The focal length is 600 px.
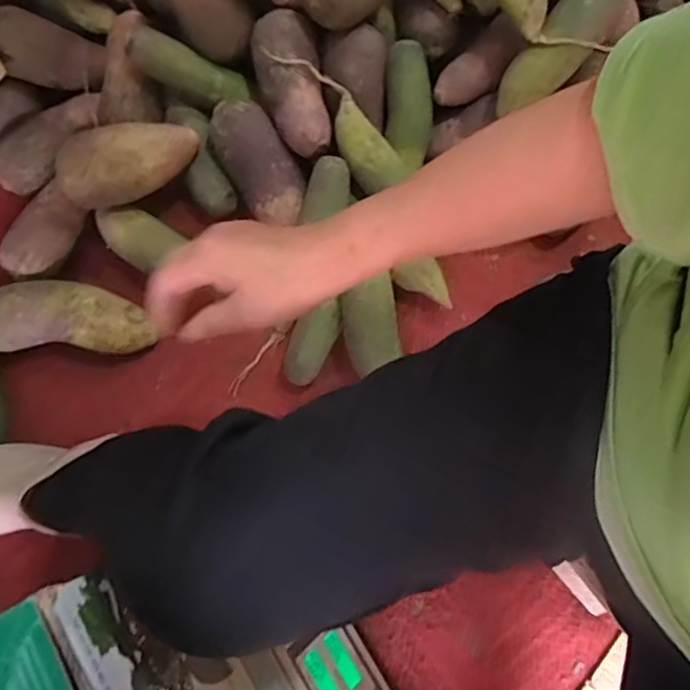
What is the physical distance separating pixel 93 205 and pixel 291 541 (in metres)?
0.514

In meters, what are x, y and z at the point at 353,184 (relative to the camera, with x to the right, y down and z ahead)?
(0.009, -0.189, 0.704)

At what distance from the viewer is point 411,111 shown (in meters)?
0.693

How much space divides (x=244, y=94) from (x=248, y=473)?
0.543m

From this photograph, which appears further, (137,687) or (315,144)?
(315,144)

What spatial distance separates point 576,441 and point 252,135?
0.487 m

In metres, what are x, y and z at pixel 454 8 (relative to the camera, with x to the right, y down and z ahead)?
(0.125, -0.385, 0.676)

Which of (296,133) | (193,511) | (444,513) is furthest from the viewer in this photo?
(296,133)

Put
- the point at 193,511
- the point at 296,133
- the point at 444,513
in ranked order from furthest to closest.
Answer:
the point at 296,133 → the point at 444,513 → the point at 193,511

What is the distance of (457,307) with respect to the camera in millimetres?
728

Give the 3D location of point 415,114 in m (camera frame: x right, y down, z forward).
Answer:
(0.083, -0.270, 0.694)

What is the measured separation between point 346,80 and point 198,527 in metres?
0.538

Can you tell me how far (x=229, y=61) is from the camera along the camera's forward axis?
708 mm

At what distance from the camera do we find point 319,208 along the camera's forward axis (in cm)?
68.3

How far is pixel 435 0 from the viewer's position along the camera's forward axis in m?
0.676

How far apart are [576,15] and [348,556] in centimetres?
56.9

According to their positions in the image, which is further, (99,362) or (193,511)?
(99,362)

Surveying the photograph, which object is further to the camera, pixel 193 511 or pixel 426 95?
pixel 426 95

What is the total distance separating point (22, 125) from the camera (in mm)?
700

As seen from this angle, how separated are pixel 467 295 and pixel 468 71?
256 mm

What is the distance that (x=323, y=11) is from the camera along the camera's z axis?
0.623 m

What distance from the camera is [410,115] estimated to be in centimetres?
69.4

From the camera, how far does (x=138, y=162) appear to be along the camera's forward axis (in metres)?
0.657
